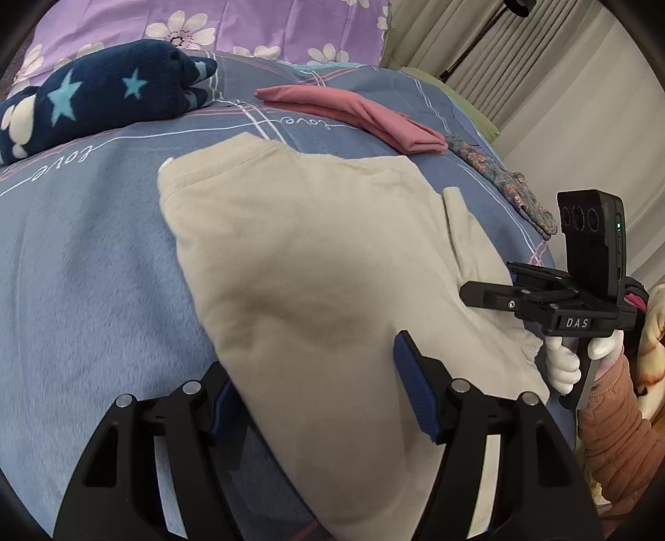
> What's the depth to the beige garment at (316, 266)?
115 mm
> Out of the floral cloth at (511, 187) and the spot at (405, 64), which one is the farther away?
the spot at (405, 64)
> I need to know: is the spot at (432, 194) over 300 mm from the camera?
no
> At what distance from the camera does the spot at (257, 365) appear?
88 mm
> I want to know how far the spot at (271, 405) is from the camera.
83 mm
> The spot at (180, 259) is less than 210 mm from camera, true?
yes
